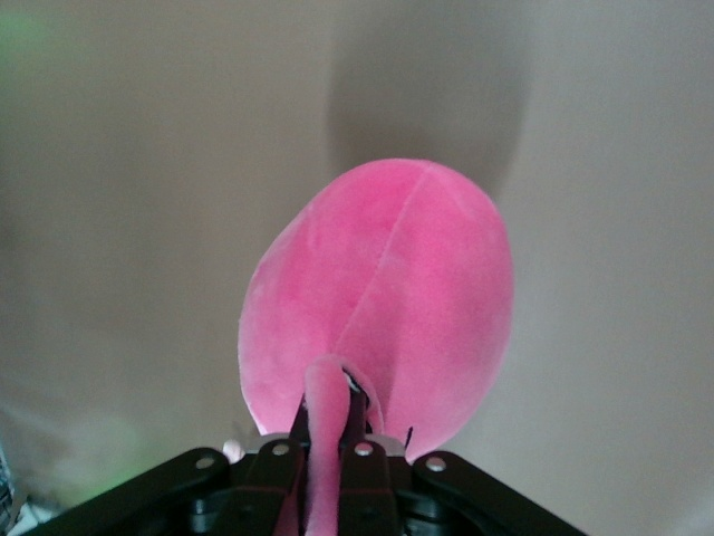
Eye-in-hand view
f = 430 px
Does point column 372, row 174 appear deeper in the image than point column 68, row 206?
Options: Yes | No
No

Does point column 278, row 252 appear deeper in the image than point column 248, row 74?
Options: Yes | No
No

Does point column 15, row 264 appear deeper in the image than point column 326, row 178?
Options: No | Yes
Yes

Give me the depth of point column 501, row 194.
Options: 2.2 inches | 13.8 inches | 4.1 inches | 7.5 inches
13.8 inches

